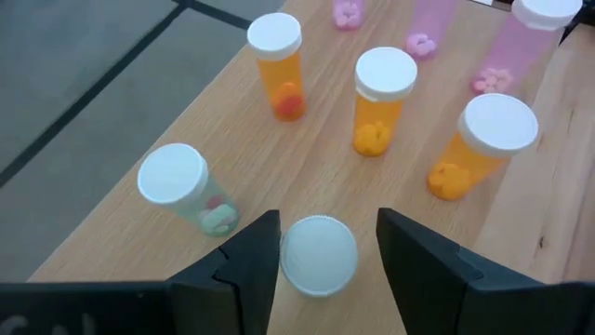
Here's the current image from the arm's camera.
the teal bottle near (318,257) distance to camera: 9.9 cm
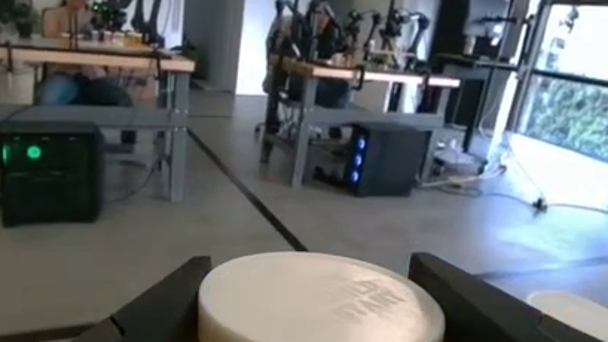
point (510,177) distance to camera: 411.8 cm
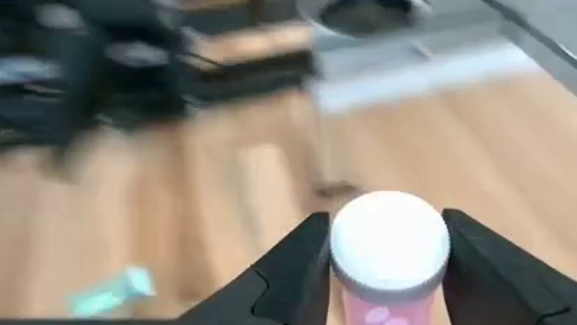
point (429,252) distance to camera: 9.1 cm
